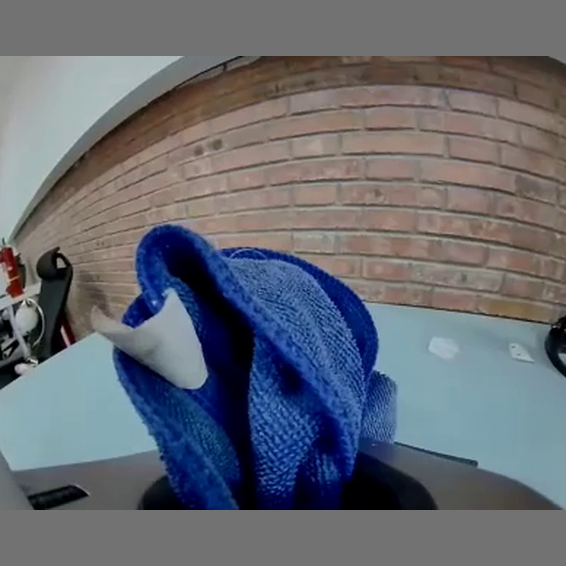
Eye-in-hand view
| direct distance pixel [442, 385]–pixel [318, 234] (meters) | 0.425 |
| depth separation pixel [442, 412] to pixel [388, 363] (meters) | 0.106 |
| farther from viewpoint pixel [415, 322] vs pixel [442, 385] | pixel [415, 322] |
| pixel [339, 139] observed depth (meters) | 0.470 |
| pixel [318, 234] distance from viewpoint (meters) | 0.551 |
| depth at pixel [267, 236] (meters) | 0.607 |
